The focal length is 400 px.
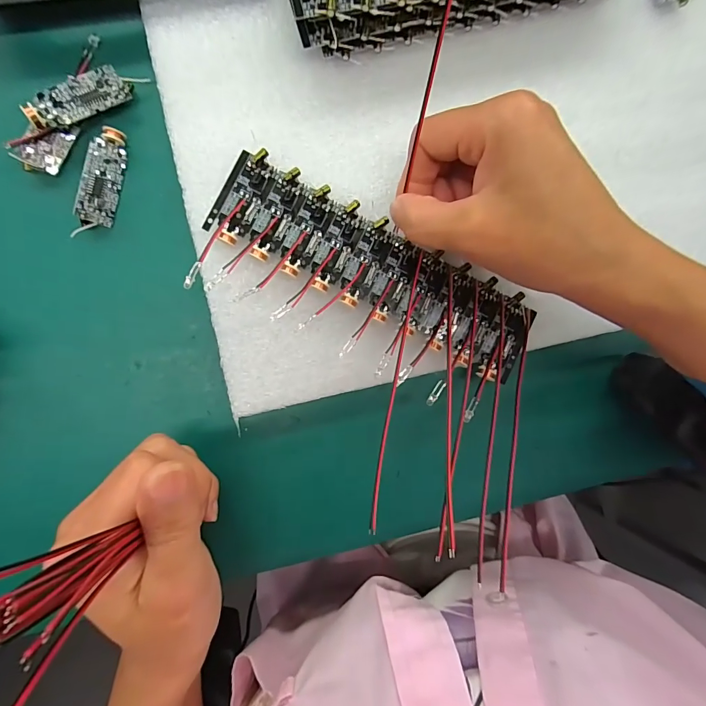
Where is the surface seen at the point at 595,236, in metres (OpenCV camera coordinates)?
(0.082, -0.040, 0.136)

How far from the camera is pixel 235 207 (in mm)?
183

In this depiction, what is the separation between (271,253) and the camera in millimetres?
186

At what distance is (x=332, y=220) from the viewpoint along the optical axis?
0.625 ft

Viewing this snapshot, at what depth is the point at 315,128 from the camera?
19.2cm

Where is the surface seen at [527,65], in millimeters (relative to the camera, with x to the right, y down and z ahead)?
(91, -150, 207)

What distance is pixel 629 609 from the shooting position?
184mm

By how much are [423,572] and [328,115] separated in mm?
289

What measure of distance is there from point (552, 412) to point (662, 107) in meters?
0.18

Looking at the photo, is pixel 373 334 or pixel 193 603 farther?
pixel 373 334

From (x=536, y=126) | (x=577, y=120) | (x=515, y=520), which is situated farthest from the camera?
(x=515, y=520)

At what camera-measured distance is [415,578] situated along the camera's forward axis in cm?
27.8

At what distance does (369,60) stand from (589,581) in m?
0.28

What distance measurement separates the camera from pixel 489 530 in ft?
1.03

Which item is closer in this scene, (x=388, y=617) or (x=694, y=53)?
(x=388, y=617)

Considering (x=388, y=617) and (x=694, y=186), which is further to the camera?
(x=694, y=186)

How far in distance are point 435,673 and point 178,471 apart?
13.6cm

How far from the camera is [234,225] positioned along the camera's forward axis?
18.3 centimetres

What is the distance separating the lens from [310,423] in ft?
0.68

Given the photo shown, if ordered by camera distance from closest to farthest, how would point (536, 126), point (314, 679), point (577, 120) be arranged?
point (536, 126) < point (314, 679) < point (577, 120)

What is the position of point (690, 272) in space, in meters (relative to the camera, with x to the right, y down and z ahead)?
(0.118, -0.028, 0.140)

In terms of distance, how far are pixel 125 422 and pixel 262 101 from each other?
165 millimetres
